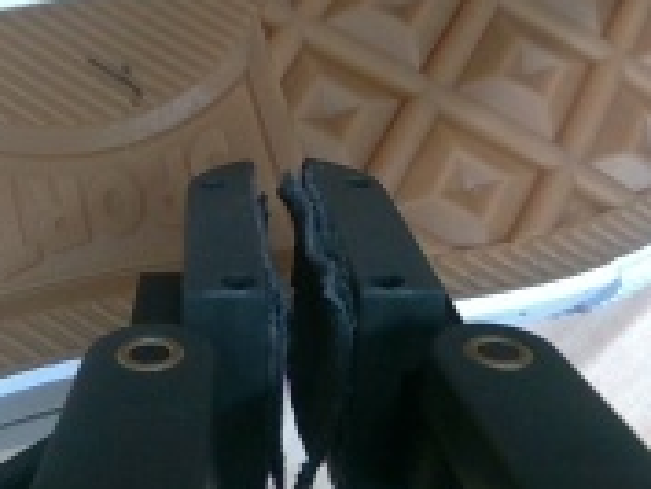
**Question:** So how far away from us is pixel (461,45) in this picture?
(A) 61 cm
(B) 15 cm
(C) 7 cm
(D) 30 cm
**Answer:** (B)

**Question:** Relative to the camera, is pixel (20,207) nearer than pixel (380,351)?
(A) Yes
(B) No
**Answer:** (B)

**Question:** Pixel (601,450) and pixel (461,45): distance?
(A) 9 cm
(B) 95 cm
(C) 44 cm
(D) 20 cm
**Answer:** (A)

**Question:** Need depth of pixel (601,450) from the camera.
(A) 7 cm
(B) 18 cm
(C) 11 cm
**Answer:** (A)

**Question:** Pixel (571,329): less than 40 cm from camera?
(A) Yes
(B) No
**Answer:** (A)

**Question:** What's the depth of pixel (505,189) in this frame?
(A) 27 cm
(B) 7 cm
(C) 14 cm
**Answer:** (C)

